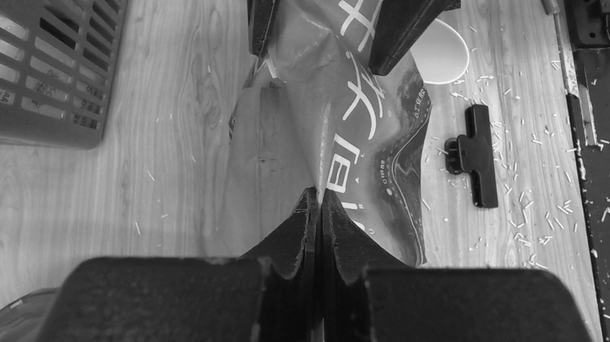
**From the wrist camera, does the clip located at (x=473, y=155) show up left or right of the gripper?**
right

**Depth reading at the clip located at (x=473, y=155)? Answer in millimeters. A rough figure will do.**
317 mm

